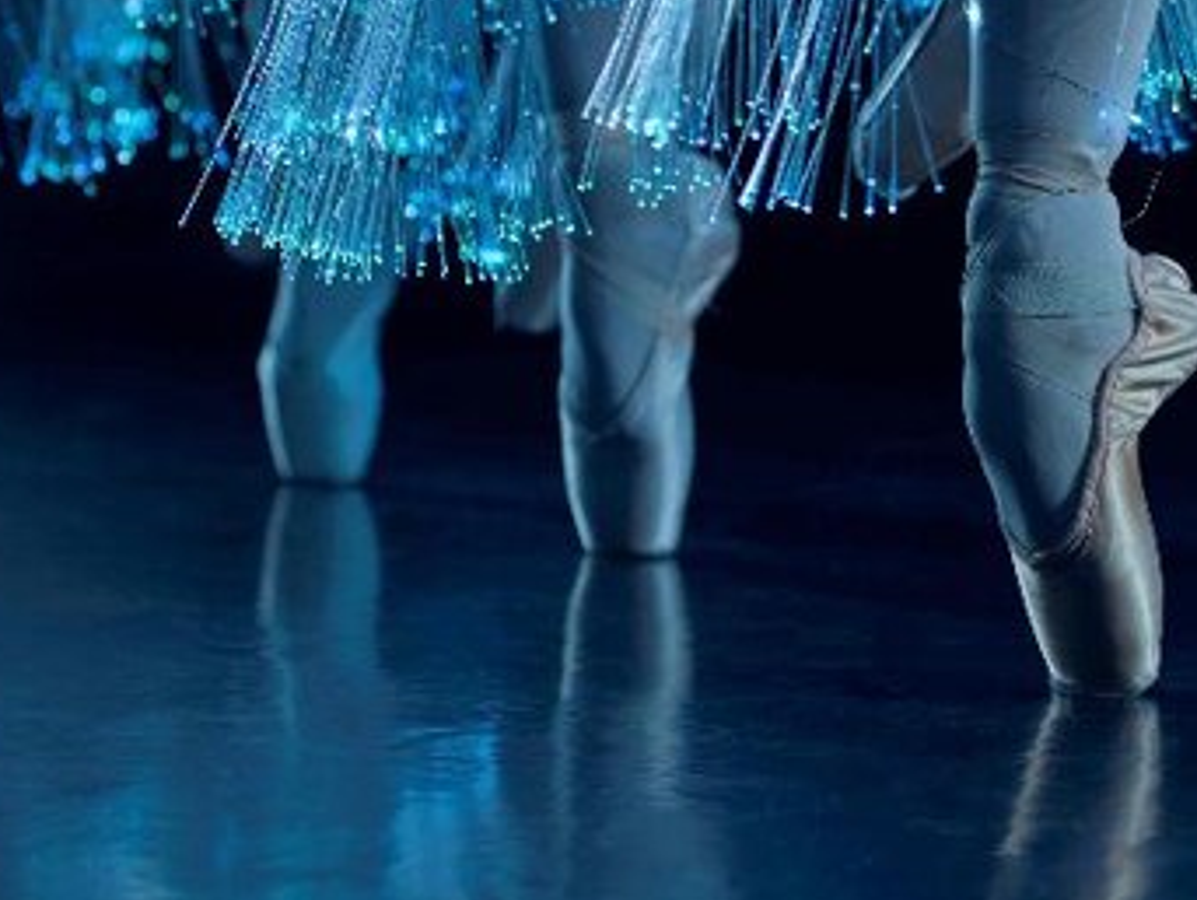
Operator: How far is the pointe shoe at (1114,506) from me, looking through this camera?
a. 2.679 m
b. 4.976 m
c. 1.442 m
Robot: a. 2.679 m
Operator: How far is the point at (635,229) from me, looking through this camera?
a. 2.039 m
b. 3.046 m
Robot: b. 3.046 m
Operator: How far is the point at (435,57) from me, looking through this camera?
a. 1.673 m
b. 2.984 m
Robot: b. 2.984 m
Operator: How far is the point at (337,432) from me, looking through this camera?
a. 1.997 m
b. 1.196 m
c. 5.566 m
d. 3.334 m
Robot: d. 3.334 m
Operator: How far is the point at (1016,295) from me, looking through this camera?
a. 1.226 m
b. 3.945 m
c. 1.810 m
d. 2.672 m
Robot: d. 2.672 m
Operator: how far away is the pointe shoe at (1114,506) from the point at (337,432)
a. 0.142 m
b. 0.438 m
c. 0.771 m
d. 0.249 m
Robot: c. 0.771 m
